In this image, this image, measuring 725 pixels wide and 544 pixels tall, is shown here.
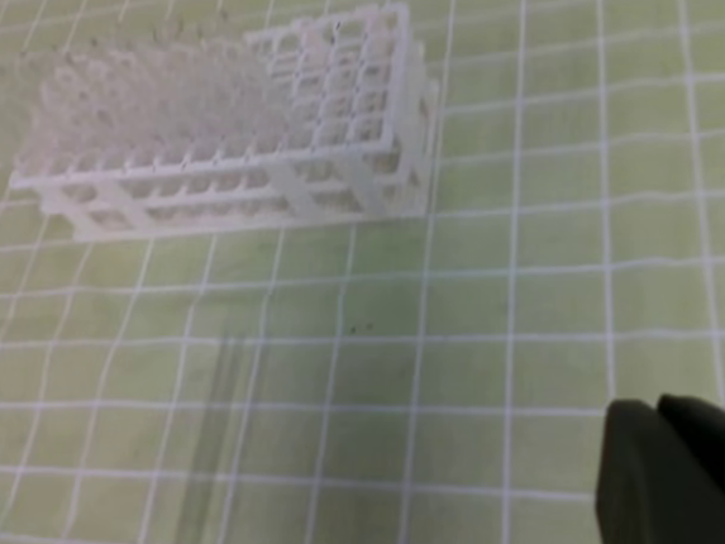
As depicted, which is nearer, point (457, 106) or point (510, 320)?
point (510, 320)

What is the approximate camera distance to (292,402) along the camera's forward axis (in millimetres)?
400

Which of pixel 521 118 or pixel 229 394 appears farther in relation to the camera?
pixel 521 118

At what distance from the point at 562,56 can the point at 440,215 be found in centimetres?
12.6

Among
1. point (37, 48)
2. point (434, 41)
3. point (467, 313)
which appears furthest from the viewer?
point (37, 48)

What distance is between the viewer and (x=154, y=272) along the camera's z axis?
0.47 m

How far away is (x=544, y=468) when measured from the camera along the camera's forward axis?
0.34m

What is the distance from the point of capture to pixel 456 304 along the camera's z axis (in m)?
0.40

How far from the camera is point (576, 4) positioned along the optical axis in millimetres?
481

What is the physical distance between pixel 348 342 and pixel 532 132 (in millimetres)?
160

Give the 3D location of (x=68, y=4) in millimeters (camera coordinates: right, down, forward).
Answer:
(-243, -221, 649)

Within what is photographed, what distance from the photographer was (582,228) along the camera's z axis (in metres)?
0.40

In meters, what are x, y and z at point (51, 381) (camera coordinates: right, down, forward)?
(-0.184, 0.065, 0.456)

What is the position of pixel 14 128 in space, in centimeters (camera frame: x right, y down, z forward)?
(-26.1, -10.8, 58.7)

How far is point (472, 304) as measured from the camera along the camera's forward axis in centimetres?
39.7

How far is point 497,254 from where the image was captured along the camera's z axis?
0.41 metres

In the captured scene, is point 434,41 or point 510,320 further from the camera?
point 434,41

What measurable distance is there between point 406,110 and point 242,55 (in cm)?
10.9

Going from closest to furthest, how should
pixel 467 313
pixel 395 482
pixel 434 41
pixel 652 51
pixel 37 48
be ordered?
pixel 395 482 → pixel 467 313 → pixel 652 51 → pixel 434 41 → pixel 37 48

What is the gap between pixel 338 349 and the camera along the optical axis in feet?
1.34

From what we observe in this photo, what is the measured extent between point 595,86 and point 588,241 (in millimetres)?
103

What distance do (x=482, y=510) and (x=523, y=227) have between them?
151mm

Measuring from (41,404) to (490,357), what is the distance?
0.26m
